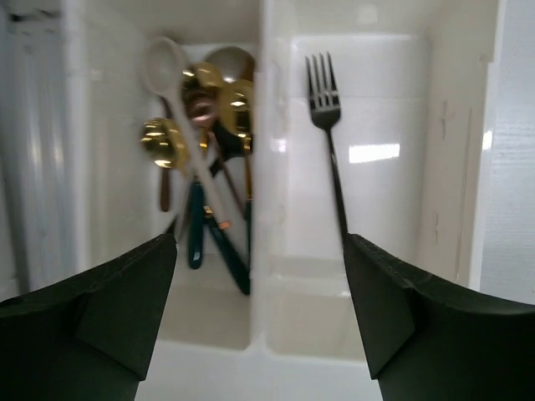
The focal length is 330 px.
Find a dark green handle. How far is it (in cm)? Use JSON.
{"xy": [196, 241], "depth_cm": 30.2}
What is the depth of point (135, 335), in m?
0.106
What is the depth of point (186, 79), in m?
0.275
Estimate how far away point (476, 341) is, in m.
0.054
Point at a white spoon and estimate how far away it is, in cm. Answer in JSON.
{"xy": [164, 60], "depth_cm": 28.5}
